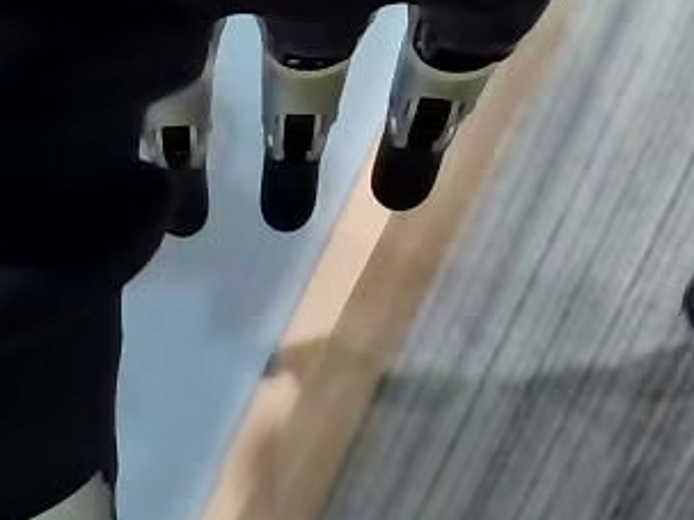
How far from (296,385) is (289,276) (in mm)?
96

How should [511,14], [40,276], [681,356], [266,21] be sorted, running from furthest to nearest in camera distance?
[681,356] → [266,21] → [511,14] → [40,276]

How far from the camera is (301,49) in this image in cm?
13.1

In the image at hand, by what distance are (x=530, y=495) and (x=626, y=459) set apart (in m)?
0.07

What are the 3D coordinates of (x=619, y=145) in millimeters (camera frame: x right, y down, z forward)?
(201, -82, 614)

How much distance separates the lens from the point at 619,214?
0.60 m

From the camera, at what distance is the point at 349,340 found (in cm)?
60.2

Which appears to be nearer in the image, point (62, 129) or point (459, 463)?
point (62, 129)

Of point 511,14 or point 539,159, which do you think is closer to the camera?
point 511,14

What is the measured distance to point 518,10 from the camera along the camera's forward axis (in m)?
0.10

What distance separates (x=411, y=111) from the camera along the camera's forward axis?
152 mm

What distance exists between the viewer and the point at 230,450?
17.99 inches

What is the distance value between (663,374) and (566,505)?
0.12 metres

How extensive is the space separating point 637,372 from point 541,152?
188 millimetres

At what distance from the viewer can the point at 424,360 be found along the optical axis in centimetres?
60.3

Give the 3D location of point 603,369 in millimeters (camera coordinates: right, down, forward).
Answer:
(190, 87, 576)

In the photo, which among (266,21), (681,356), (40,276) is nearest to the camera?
(40,276)

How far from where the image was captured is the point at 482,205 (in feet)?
2.05

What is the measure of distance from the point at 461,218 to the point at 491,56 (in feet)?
1.63

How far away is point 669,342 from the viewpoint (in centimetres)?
57.3

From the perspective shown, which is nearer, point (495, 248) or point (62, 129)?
point (62, 129)

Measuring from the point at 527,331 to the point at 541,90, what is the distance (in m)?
0.20

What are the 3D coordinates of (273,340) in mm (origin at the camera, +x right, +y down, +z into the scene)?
(-47, 52, 462)
